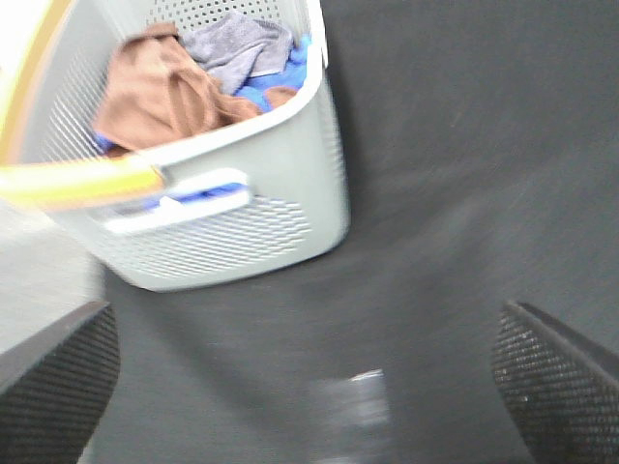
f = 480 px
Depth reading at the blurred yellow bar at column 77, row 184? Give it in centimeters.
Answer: 31.4
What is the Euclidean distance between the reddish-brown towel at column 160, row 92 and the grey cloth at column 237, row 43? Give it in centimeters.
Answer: 15.4
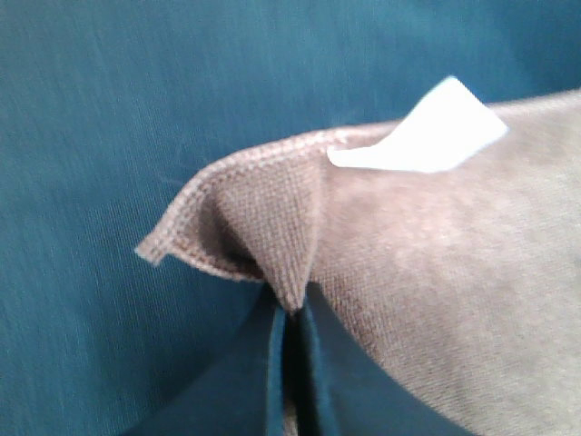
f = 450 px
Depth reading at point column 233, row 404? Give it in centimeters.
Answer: 6.6
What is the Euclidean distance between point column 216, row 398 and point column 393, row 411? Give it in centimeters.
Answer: 2.6
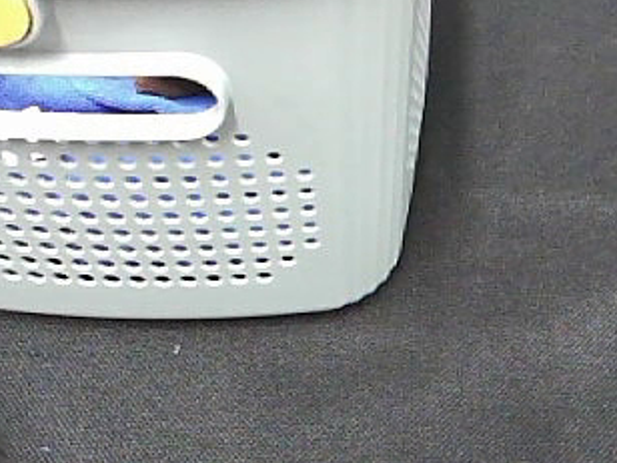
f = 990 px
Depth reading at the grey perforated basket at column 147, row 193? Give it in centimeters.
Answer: 36.1
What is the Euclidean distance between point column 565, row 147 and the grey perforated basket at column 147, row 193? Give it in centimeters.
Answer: 23.1
